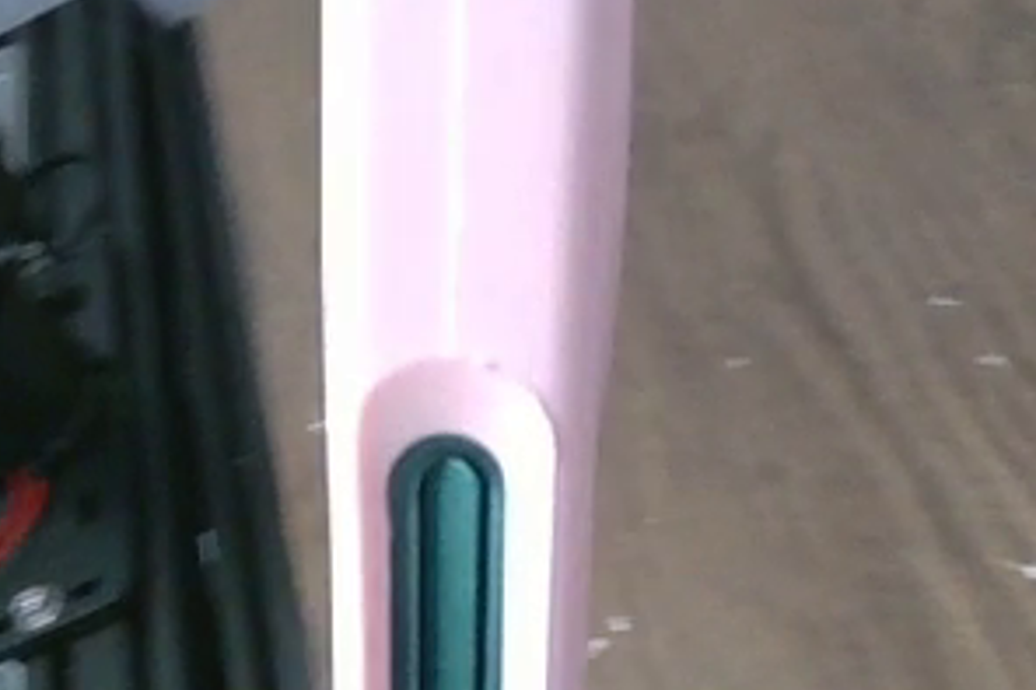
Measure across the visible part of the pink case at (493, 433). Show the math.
Real size ≈ 1.3 cm
Edge pixels: (330, 432), (596, 435)
Size in pixels = sqrt((596 - 330)^2 + (435 - 432)^2) = 266 px
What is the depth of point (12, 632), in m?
0.456
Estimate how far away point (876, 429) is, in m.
0.386
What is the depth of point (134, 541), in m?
0.460
